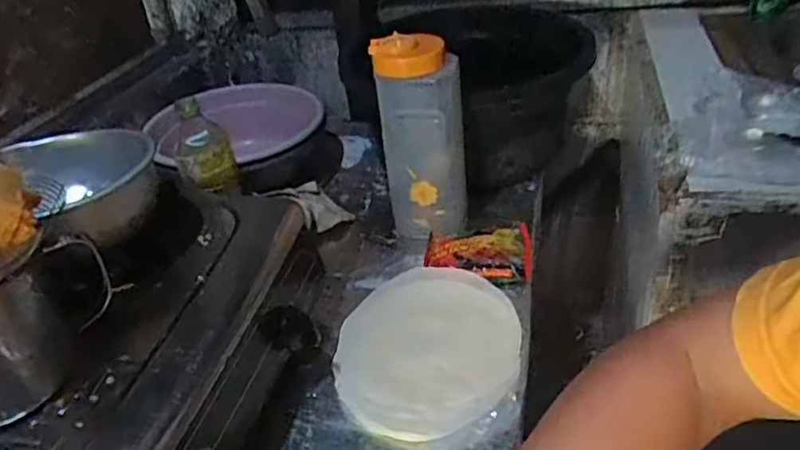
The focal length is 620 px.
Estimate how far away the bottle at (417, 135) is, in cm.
85.5
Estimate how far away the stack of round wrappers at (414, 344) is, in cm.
71.6
